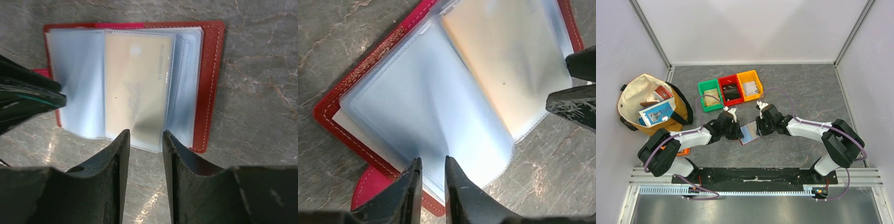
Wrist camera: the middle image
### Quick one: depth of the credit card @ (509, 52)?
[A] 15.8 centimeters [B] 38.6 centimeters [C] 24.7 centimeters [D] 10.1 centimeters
[A]

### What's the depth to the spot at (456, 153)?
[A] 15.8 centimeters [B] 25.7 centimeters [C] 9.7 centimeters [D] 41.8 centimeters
[A]

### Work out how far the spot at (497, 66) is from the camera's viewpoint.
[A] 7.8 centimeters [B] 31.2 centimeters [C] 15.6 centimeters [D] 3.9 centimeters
[C]

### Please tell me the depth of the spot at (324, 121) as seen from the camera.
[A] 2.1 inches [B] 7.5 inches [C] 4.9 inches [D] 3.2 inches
[C]

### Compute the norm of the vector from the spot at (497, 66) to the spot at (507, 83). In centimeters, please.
1.3 centimeters

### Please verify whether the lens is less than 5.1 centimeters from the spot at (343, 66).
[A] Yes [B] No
[B]

